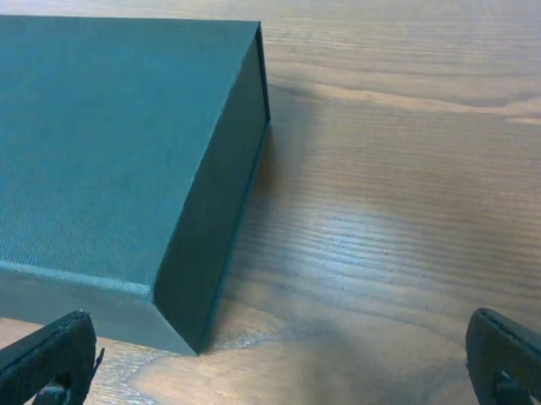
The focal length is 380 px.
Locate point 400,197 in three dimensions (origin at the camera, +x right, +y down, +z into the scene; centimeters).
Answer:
(8.5, -0.3, 24.9)

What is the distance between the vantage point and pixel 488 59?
0.33m

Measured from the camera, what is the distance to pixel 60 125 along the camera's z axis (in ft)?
0.61

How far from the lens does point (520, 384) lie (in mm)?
75

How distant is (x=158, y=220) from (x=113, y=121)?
0.07 meters

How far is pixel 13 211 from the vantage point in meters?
0.16

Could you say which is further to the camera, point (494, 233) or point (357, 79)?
point (357, 79)

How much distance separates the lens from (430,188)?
0.25m

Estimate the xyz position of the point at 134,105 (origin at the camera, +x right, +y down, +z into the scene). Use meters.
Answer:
(-0.068, -0.049, 0.191)

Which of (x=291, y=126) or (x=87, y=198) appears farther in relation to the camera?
(x=291, y=126)

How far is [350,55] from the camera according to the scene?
0.34 m

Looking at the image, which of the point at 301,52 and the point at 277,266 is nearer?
the point at 277,266

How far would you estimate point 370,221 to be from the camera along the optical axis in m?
0.24

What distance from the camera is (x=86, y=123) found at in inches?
7.30

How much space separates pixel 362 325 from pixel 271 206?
0.09 metres

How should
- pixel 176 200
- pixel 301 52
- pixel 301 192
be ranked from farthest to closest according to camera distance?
pixel 301 52 → pixel 301 192 → pixel 176 200

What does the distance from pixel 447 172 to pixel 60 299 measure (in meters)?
0.24

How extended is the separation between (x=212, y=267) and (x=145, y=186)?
0.205 ft

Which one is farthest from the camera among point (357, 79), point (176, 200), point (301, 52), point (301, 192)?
point (301, 52)

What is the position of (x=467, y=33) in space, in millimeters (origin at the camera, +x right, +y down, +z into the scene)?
(183, -157, 350)

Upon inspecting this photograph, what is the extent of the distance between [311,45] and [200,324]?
0.902 feet

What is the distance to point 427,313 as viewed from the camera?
0.20 meters

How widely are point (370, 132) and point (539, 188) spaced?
0.12 metres
